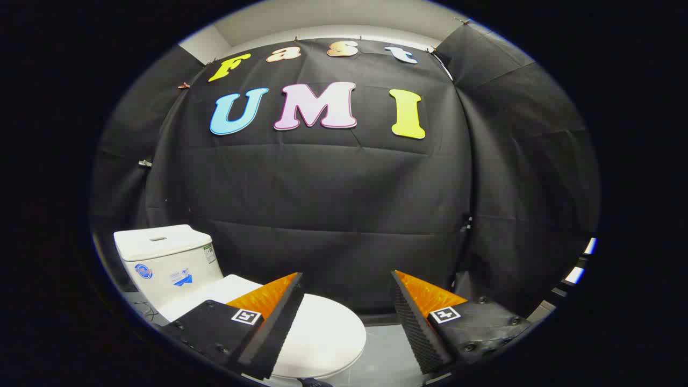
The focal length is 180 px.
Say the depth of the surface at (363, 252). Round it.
0.69 m
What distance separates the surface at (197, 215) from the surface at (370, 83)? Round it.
1.15 m
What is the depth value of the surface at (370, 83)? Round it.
0.70 m
